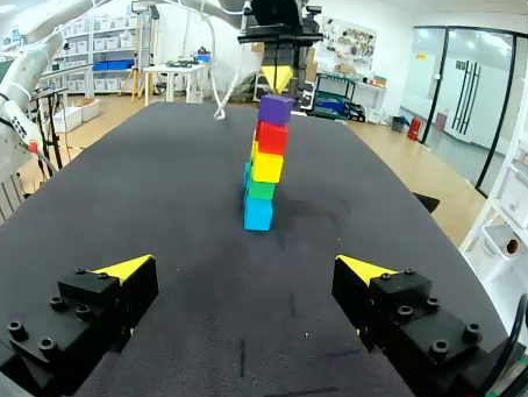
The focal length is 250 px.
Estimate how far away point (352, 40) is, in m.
3.982
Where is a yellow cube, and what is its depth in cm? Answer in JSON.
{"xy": [268, 164], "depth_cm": 27.7}
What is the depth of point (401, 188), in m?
0.445
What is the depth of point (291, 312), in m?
0.197
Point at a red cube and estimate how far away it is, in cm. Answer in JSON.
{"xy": [271, 135], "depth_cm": 26.9}
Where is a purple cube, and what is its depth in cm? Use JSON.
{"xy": [276, 106], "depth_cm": 26.9}
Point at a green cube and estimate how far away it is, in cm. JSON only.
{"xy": [261, 190], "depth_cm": 28.8}
